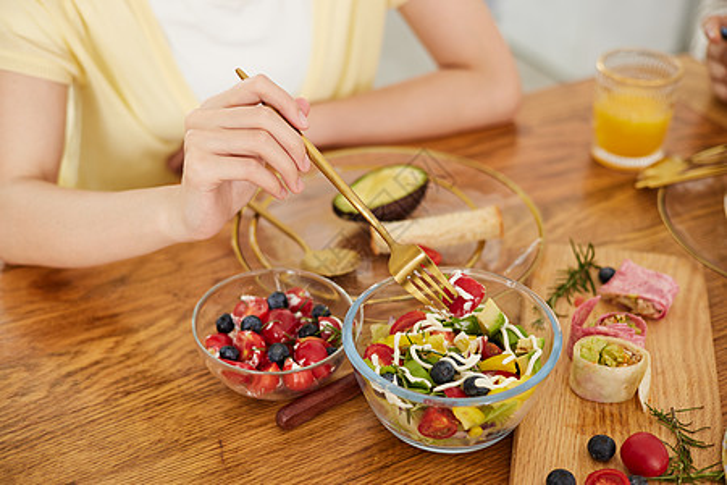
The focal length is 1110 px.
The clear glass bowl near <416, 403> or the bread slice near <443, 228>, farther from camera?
the bread slice
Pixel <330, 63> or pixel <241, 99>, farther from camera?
pixel <330, 63>
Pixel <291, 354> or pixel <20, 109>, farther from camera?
pixel <20, 109>
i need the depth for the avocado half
approx. 0.916 m
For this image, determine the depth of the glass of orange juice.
approx. 0.986 m
